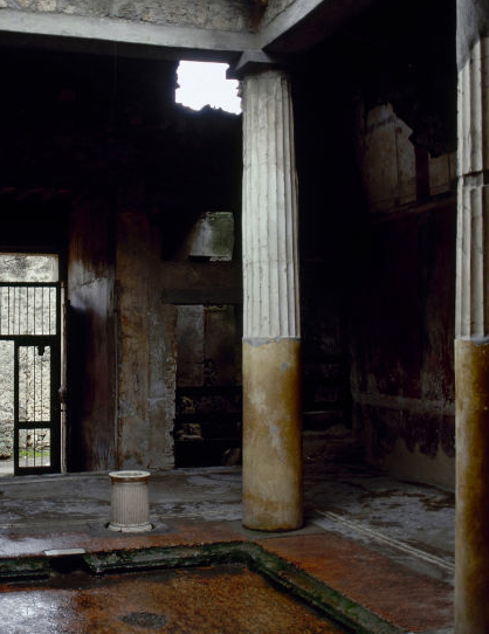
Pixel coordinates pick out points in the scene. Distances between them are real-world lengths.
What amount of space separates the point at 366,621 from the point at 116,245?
693cm

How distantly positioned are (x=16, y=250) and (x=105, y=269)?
3528mm

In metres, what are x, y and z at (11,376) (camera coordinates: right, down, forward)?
(-5.76, 1.46, 19.90)

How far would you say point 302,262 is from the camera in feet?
37.7

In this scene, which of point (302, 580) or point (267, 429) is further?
point (267, 429)

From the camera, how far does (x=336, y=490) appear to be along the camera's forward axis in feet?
30.0

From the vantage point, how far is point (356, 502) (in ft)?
27.7

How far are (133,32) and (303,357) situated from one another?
563 cm

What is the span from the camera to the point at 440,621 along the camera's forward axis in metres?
4.75

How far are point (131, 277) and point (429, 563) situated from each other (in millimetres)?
5896

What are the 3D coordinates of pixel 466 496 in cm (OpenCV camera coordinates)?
(114, 93, 428)

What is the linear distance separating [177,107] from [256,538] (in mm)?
6277

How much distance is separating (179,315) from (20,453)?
686cm

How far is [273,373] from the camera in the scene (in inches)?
286

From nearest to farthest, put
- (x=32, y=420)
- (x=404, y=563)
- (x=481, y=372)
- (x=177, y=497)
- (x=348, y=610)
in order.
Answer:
1. (x=481, y=372)
2. (x=348, y=610)
3. (x=404, y=563)
4. (x=177, y=497)
5. (x=32, y=420)

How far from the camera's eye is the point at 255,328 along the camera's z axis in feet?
24.1

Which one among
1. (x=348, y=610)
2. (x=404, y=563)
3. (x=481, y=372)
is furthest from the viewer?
(x=404, y=563)

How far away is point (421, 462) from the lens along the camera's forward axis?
392 inches

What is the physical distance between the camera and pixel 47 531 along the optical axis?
6.97 metres

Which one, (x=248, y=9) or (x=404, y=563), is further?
(x=248, y=9)

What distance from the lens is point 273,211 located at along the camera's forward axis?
7409 mm

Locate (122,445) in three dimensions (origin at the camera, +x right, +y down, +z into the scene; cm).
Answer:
(-158, 166, 1050)

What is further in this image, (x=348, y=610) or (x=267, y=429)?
(x=267, y=429)
